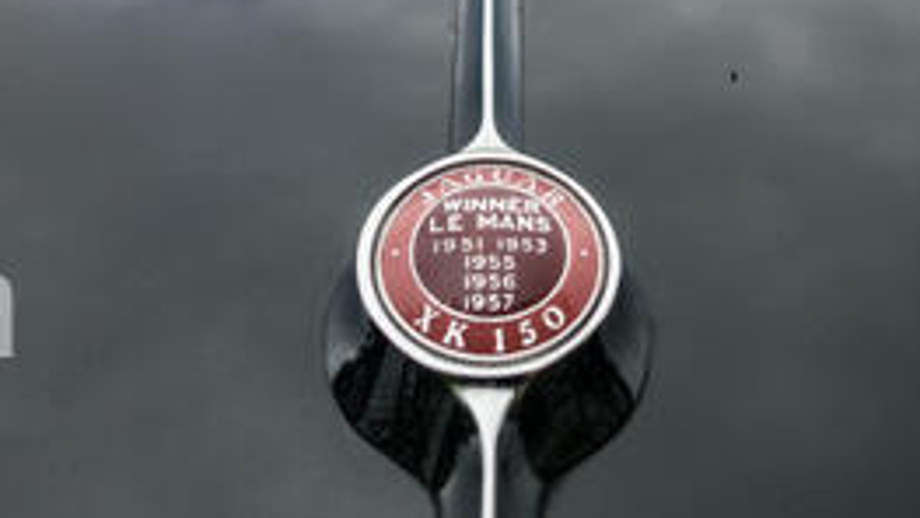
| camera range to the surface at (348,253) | 53.4 cm. |
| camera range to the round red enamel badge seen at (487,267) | 52.4 cm. |
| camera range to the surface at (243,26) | 58.5 cm. |
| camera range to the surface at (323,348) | 52.2 cm. |
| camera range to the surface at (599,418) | 51.3 cm. |
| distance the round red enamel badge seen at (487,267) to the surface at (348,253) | 3.2 cm. |
